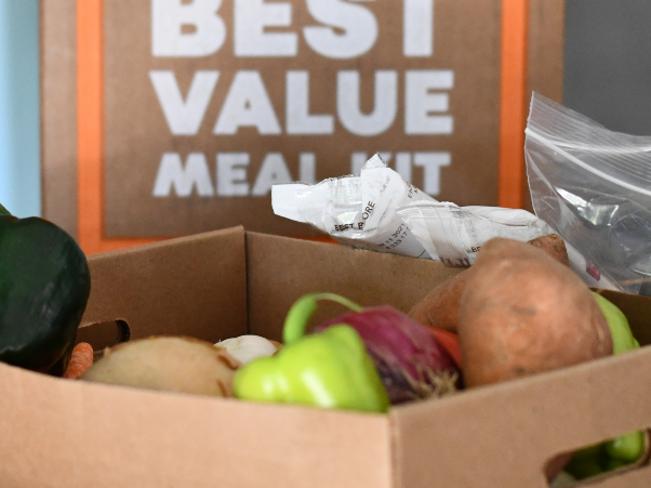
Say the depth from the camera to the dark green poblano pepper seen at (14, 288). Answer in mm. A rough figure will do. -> 833 mm
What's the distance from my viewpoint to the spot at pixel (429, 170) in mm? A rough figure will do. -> 1190 mm
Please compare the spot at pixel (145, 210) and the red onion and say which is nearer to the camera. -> The red onion
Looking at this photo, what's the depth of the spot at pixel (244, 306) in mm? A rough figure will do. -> 1056 mm
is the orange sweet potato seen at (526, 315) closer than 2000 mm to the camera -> Yes
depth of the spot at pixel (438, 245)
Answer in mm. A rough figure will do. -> 962 mm
